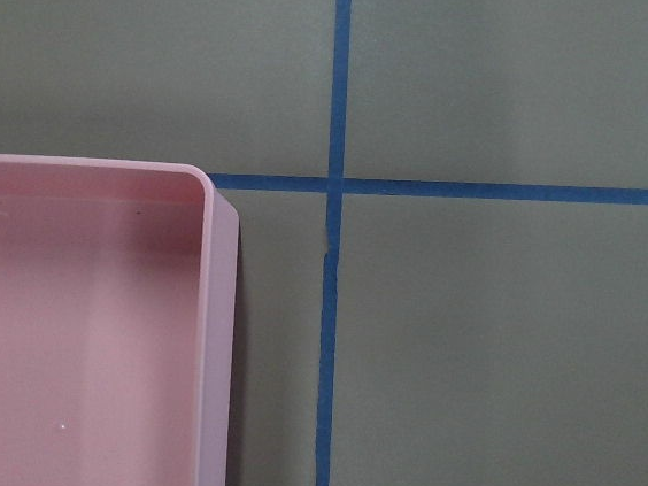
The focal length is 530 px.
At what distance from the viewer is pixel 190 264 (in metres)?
0.358

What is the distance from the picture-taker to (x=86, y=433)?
1.177ft

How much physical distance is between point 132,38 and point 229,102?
8.2cm

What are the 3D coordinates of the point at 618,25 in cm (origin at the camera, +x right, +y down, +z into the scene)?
(19.6, -14.5, 35.1)

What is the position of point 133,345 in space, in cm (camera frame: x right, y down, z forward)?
(-12.8, 6.9, 35.8)

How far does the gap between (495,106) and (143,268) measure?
10.27 inches

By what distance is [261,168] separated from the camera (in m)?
0.360

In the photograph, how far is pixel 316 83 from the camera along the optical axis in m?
0.360

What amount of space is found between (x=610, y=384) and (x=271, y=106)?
28.9 cm

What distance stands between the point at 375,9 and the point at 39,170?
9.25 inches

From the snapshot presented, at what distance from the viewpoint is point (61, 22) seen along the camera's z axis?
0.369m

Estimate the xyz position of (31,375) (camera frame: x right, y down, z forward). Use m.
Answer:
(-0.199, 0.090, 0.361)

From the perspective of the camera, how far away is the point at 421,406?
0.353m

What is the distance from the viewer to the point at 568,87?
1.154 ft

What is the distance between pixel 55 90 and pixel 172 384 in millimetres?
220

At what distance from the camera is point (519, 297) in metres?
0.351

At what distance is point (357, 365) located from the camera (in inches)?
13.98
